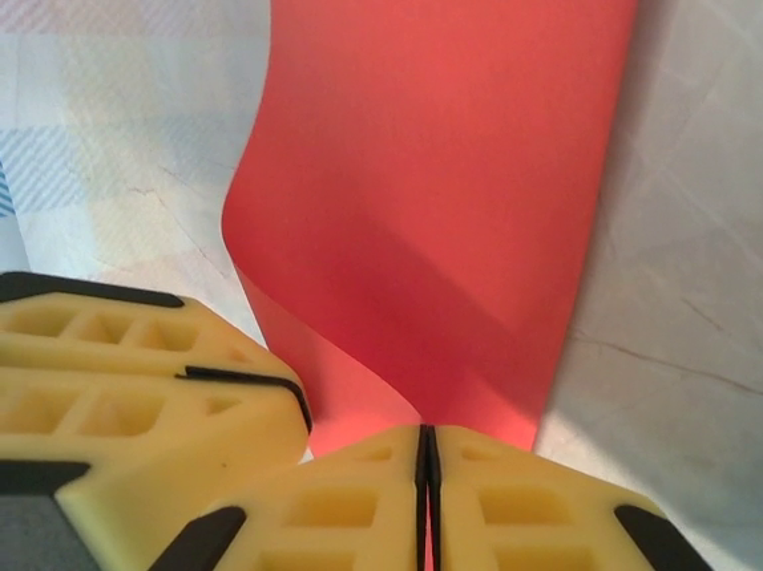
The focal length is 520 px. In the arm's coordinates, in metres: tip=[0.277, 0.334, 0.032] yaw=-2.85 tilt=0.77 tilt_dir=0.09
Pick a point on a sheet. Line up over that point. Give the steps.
Sheet: at (452, 133)
Where the gripper would land: (498, 400)
Offset right in the picture ≈ -0.011 m
Offset up in the picture ≈ 0.054 m
Picture right, in the arm's axes = (cos(yaw), sin(yaw)) = (cos(-2.85), sin(-2.85)) = (-0.958, -0.287)
Picture up, in the arm's axes = (-sin(yaw), cos(yaw)) = (0.287, -0.958)
Move = offset right × picture right + offset up × picture up = -0.011 × (-0.958, -0.287) + 0.054 × (0.287, -0.958) = (0.026, -0.049) m
Goal = tip + move = (0.277, 0.334) + (0.026, -0.049) = (0.303, 0.285) m
Distance to move = √(0.026² + (-0.049)²) = 0.055 m
Lined up before moving (within 0.02 m)? 0.055 ≥ 0.02, so no
